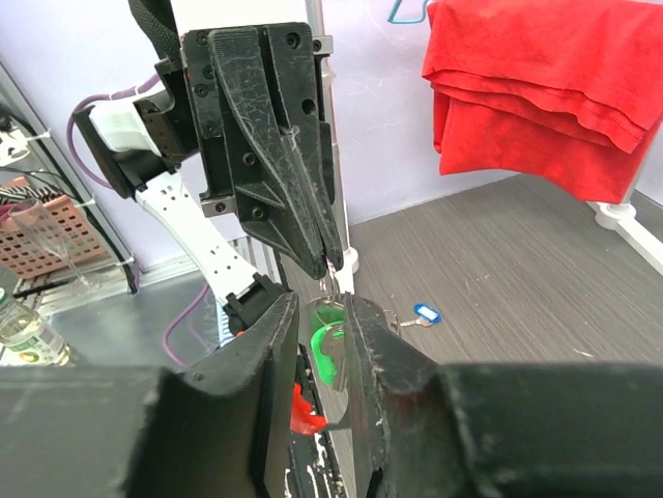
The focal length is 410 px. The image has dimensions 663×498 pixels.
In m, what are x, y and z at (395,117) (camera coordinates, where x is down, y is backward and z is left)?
(-0.269, -0.804, -0.137)

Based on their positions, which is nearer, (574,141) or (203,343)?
(574,141)

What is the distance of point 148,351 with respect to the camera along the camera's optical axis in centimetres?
70.7

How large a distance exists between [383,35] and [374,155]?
8.84 inches

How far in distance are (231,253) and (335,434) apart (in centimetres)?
28.1

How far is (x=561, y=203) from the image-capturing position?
80.1 centimetres

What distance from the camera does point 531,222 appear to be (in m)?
0.776

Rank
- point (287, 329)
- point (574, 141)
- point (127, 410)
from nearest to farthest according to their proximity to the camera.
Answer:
point (127, 410) < point (287, 329) < point (574, 141)

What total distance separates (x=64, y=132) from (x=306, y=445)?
0.621 meters

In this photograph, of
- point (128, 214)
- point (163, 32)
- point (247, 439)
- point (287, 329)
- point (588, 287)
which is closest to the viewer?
point (247, 439)

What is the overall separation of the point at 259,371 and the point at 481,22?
610 millimetres

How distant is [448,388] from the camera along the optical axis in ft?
0.126

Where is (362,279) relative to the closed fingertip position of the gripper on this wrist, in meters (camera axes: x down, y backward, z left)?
(0.029, -0.596, -0.068)

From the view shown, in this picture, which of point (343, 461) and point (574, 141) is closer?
point (343, 461)

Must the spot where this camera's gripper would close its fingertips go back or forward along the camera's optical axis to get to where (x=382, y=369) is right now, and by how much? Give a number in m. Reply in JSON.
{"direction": "back", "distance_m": 0.071}

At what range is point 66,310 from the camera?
2.700 feet

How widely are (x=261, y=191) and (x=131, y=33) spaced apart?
1.824 feet

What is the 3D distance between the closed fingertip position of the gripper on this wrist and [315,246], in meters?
0.031

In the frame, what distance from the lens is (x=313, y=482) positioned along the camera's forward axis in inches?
19.85

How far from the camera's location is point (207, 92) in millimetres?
200

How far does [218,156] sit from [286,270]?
0.586 metres

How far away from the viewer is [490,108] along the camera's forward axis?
0.612 metres

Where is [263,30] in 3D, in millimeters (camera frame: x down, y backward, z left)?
(-105, -191, 29)

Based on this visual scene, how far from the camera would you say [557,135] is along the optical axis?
58.6cm

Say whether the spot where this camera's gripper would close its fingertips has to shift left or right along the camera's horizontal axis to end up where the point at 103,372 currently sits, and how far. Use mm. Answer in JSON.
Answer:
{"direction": "left", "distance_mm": 17}

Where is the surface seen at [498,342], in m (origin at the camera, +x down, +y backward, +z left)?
(0.132, -0.602, -0.257)

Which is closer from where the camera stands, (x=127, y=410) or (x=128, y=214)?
(x=127, y=410)
